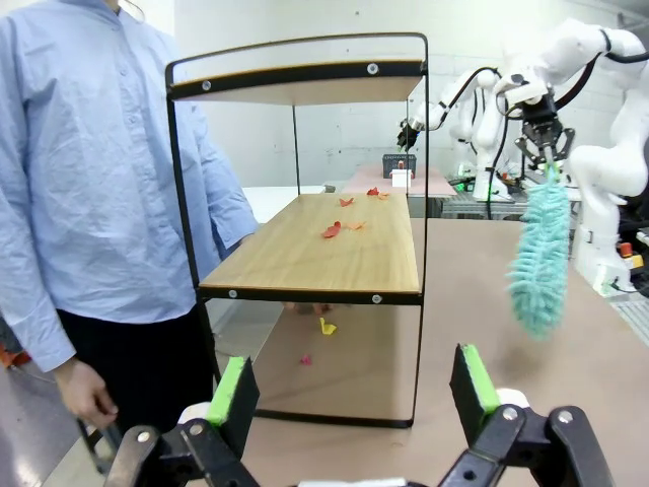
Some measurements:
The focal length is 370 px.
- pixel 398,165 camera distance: 7 feet
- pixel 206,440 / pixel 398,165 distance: 7 feet
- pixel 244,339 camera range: 7 feet
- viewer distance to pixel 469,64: 10 feet
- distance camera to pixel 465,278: 2 feet
